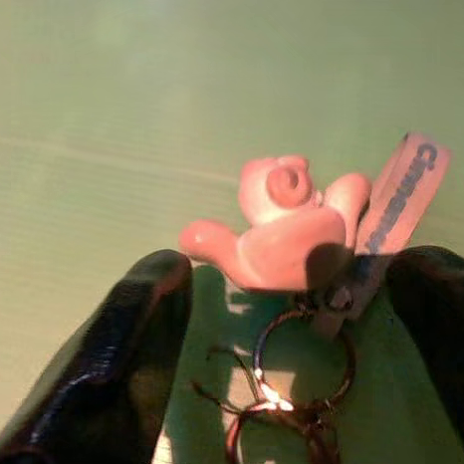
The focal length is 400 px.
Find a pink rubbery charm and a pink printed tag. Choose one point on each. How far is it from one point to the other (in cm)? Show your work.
Pink rubbery charm: at (277, 228), depth ≈ 9.4 cm
Pink printed tag: at (401, 191), depth ≈ 10.7 cm
Offset across the image ≈ 3.5 cm
Depth offset = 10.7 - 9.4 = 1.3 cm
Total distance = sqrt(offset across the image^2 + depth offset^2) = sqrt(3.5^2 + 1.3^2) = 3.7 cm
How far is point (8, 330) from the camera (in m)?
0.109
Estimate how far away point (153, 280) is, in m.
0.080
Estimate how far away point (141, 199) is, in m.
0.126
